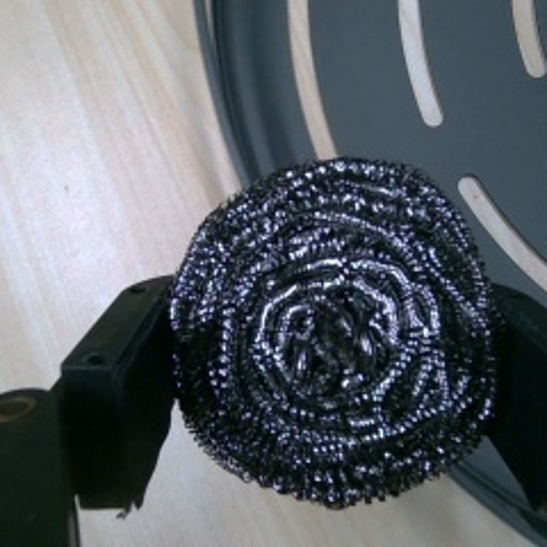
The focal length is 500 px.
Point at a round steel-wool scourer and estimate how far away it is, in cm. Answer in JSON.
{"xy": [336, 317], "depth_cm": 7.0}
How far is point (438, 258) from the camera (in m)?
0.071
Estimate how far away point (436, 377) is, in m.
0.071
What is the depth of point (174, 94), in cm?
18.5
